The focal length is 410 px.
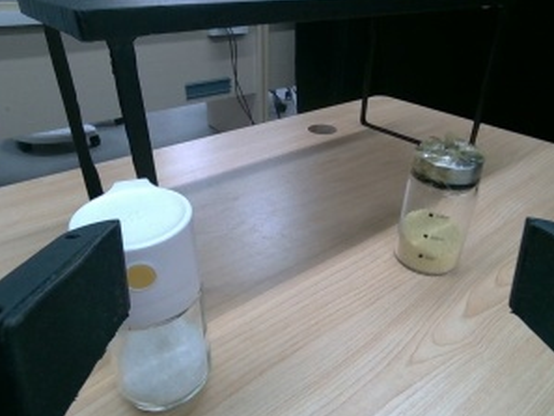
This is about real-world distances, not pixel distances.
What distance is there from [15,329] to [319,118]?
0.85m

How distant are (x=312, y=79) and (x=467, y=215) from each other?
1564 mm

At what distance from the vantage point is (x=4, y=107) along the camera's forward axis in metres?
1.44

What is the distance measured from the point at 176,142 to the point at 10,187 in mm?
1823

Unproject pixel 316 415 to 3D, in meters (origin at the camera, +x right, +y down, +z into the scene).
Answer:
(0.027, 0.144, 0.281)

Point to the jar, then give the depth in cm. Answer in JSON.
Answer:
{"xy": [437, 209], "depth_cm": 37.1}

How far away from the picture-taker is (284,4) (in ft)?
1.13

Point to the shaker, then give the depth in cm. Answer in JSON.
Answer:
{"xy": [155, 301], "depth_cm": 23.1}

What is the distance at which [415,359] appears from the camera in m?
0.32

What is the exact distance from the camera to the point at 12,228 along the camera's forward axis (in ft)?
1.58

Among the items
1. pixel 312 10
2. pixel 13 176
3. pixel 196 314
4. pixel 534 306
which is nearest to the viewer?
pixel 534 306

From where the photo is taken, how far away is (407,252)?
416 millimetres

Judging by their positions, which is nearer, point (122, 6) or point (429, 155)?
point (122, 6)

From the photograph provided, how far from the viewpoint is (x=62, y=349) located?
6.8 cm

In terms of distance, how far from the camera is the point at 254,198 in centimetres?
55.5

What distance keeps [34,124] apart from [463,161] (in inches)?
63.35

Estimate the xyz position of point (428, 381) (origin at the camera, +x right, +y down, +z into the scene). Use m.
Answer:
(0.114, 0.131, 0.305)

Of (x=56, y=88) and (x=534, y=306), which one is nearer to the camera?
(x=534, y=306)

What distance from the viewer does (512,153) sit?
2.300ft
